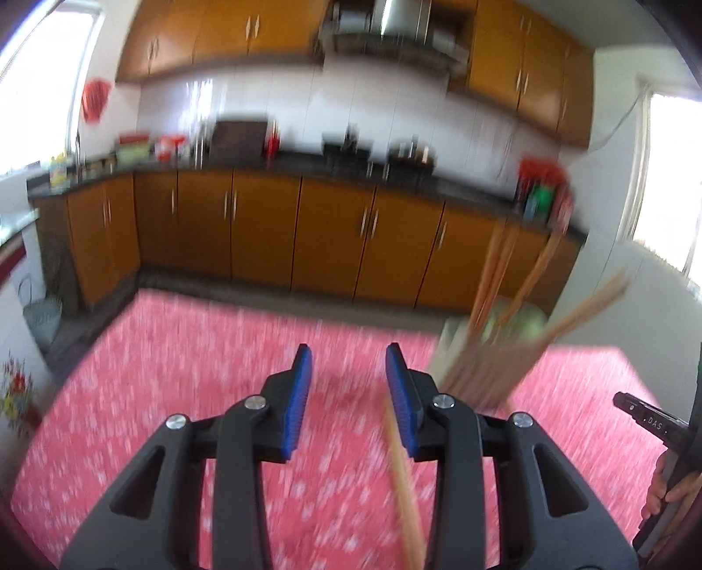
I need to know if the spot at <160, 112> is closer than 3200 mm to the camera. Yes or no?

yes

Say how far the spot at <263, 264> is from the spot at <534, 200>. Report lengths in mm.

about 1929 mm

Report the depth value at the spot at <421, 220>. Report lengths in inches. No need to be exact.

about 54 in

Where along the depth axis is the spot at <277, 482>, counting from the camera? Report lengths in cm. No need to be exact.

about 20 cm

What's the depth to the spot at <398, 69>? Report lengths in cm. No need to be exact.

about 140 cm

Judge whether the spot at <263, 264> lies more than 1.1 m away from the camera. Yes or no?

yes

